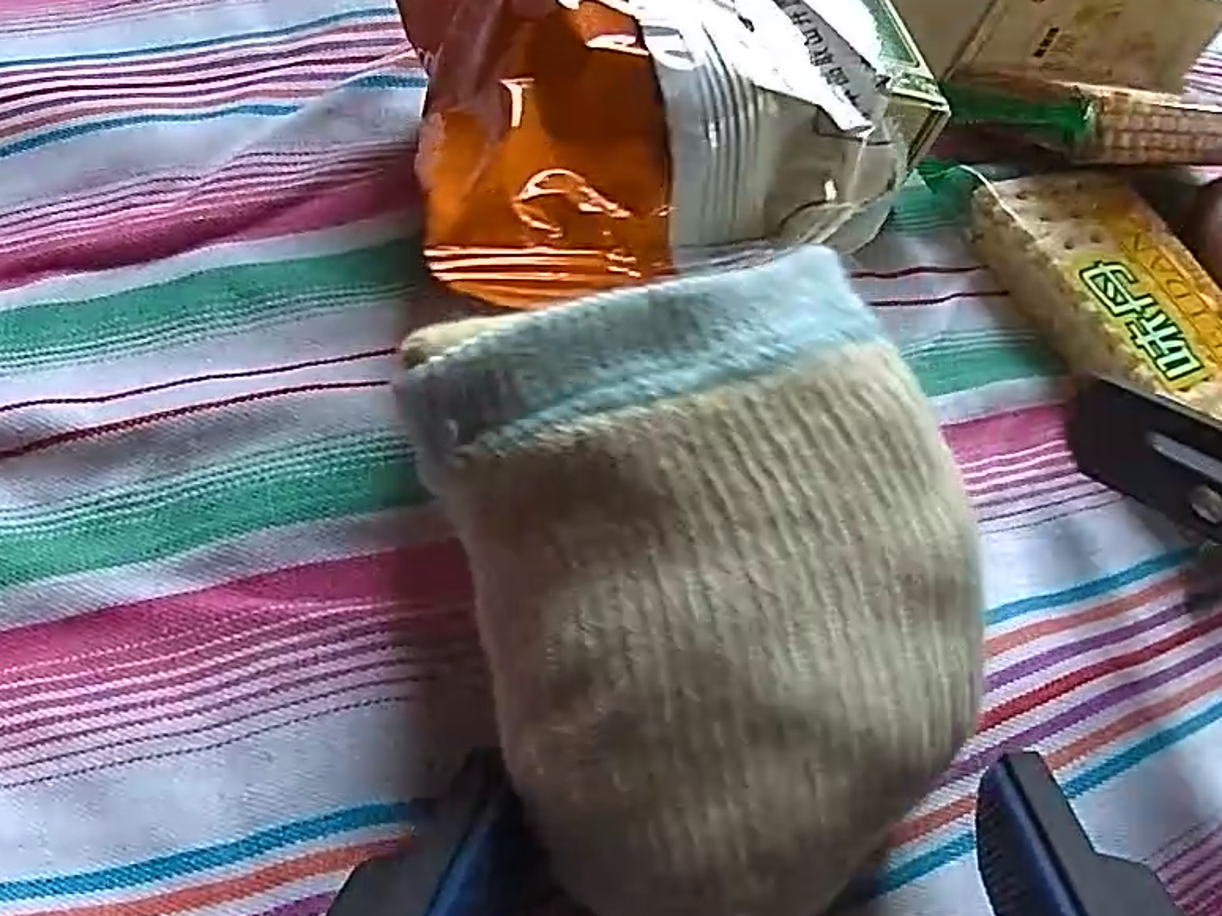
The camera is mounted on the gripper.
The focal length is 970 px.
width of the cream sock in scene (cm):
6
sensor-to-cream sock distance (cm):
10
